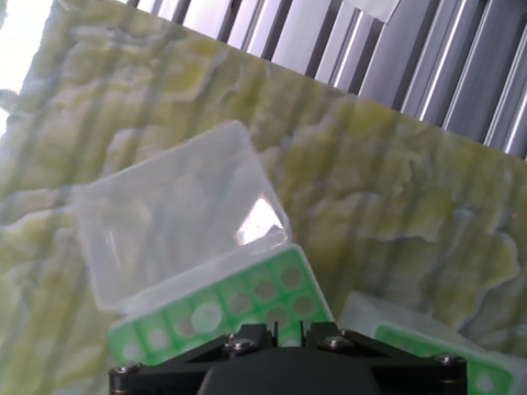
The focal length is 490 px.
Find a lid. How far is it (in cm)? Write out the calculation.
Location: (182, 221)
Opposite edges: (87, 262), (268, 180)
Span in pixels = sqrt((268 - 87)^2 + (262 - 180)^2) = 199 px
True span: about 16.5 cm
Depth = focal length * true span / span in pixels = 490 * 16.5 / 199 = 40.6 cm
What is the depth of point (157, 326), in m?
0.288
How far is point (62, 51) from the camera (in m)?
0.412
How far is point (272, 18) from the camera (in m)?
0.423
